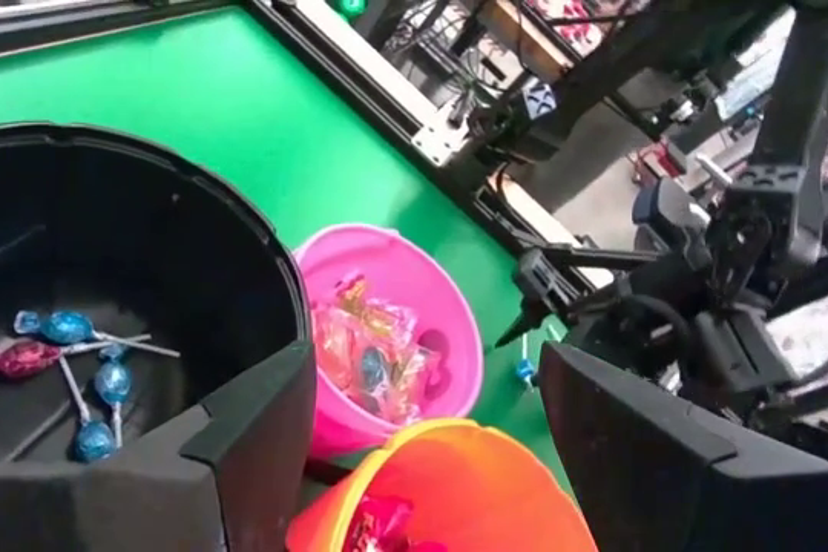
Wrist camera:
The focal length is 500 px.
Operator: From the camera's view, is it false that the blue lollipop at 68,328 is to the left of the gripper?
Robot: no
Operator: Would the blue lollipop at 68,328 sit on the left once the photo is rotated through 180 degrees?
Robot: no
